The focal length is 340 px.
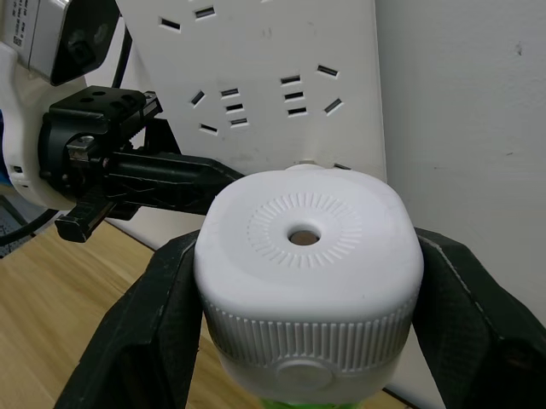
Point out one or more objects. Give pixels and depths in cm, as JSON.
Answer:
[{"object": "mosquito repellent heater", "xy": [310, 264], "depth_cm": 7.6}]

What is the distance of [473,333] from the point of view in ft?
0.205

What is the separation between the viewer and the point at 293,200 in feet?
0.309

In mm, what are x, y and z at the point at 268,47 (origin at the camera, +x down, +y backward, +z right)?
(-54, -115, -2)

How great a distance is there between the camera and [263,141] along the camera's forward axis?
13.6cm

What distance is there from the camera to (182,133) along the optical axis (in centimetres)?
14.0

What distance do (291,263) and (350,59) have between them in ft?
0.254

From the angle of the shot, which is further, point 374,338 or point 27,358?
point 27,358

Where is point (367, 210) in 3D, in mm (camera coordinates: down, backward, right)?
(2, -88, 25)

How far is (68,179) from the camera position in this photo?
0.146 m

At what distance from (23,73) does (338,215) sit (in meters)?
0.138

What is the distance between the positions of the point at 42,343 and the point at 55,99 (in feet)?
1.307

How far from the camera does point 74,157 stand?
0.462 feet

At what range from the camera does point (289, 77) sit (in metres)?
0.121

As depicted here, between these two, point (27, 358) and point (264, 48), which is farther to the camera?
point (27, 358)

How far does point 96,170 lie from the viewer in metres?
0.142

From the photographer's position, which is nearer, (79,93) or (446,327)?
(446,327)

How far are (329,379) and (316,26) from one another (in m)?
0.104
